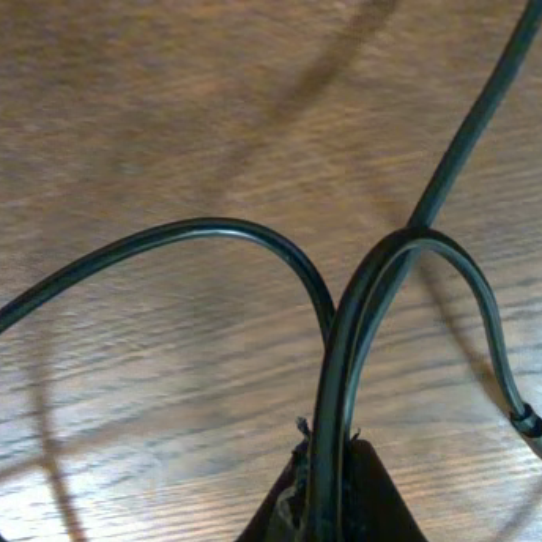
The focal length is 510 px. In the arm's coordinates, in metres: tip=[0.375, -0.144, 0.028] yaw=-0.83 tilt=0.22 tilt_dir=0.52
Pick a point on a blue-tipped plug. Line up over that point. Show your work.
Blue-tipped plug: pixel (528, 424)
Where the gripper would land: (335, 380)
Error right in the picture ≈ 0.052 m
Error up in the picture ≈ -0.013 m
Picture right, in the arm's axes = (cos(yaw), sin(yaw)) = (cos(-0.83), sin(-0.83)) = (0.675, -0.738)
Picture up, in the arm's axes = (-sin(yaw), cos(yaw)) = (0.738, 0.675)
Move = error right × picture right + error up × picture up = 0.052 × (0.675, -0.738) + (-0.013) × (0.738, 0.675) = (0.026, -0.047) m
New position = tip + move = (0.375, -0.144) + (0.026, -0.047) = (0.401, -0.191) m
Length of the move = √(0.026² + (-0.047)²) = 0.054 m
Already lined up (within 0.02 m)? 0.054 ≥ 0.02, so no
